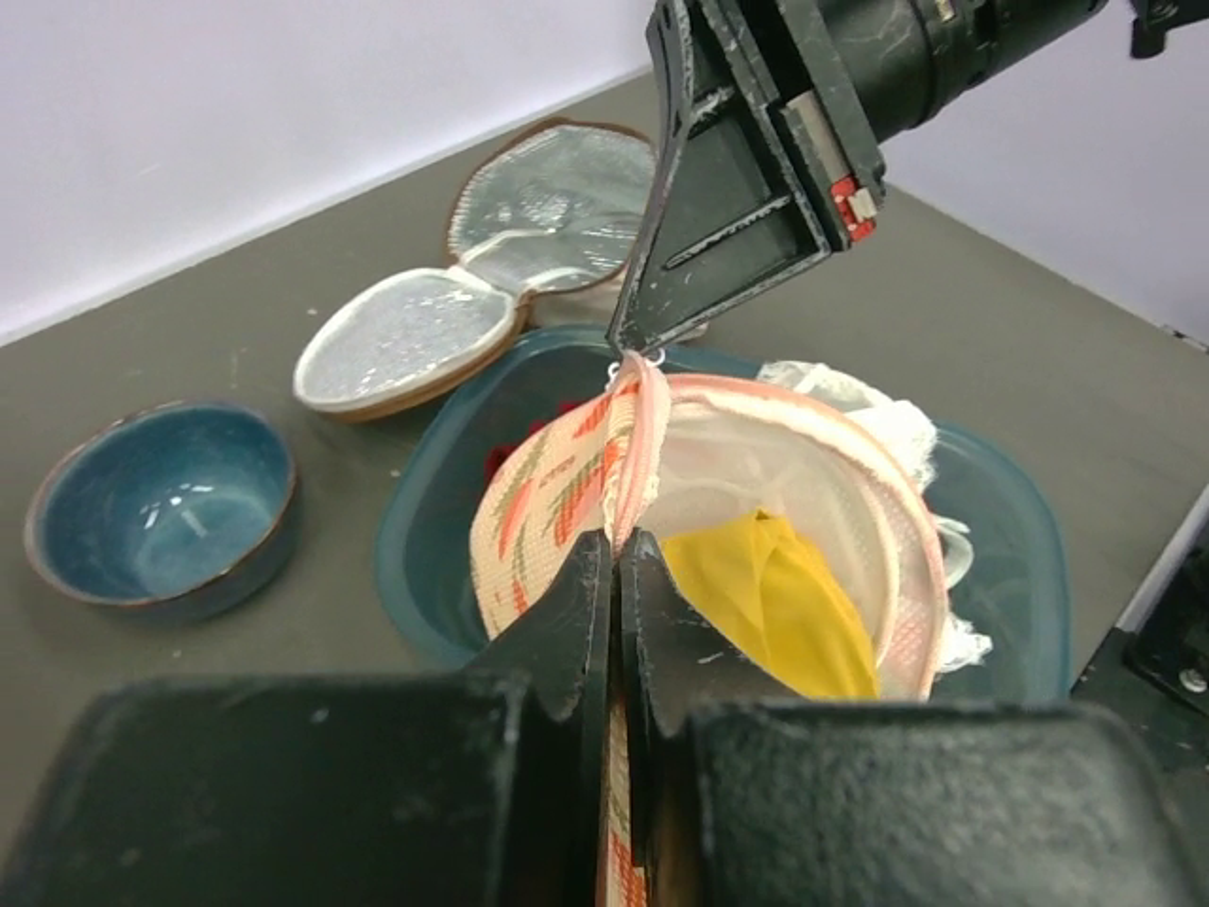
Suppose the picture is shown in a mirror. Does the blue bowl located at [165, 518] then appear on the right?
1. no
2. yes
2
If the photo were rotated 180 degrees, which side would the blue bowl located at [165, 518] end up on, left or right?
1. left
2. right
2
